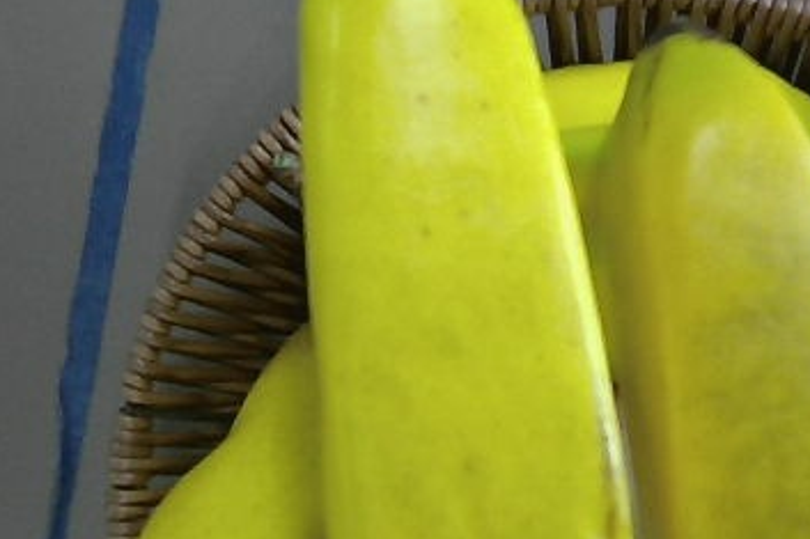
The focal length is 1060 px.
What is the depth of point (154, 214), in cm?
28.3
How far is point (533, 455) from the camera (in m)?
0.13
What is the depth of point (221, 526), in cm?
19.6
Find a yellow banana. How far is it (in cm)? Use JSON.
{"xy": [473, 448], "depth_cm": 12.9}
